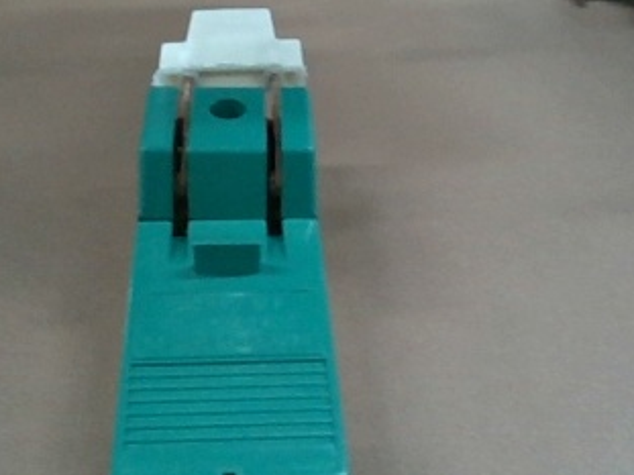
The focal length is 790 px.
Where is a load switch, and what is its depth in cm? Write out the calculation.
Pixel: (229, 345)
Edges: (129, 282), (327, 282)
Size in the image = 327 − 129 = 198 px
Actual size ≈ 4.3 cm
Depth = focal length × actual size / size in the image = 790 × 4.3 / 198 = 17.2 cm
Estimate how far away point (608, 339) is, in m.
0.202
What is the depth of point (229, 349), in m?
0.159
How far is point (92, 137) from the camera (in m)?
0.259
